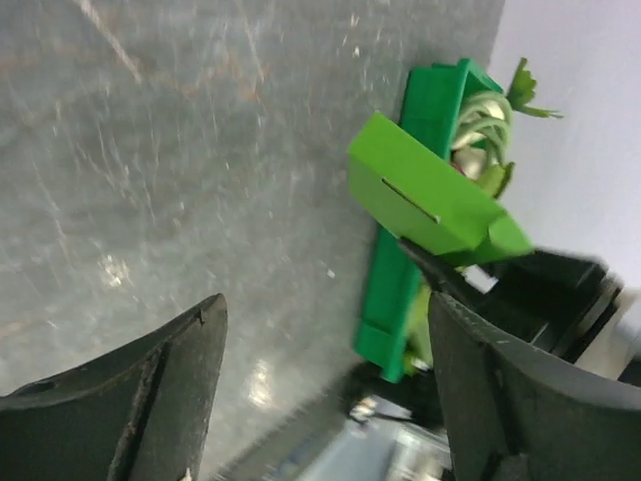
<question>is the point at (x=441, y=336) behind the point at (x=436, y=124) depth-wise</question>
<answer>No</answer>
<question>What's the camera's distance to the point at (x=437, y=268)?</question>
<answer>Approx. 29.1 cm</answer>
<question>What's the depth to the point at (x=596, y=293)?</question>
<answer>Approx. 24.1 cm</answer>
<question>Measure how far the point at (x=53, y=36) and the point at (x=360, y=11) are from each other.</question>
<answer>Approx. 24.7 cm</answer>
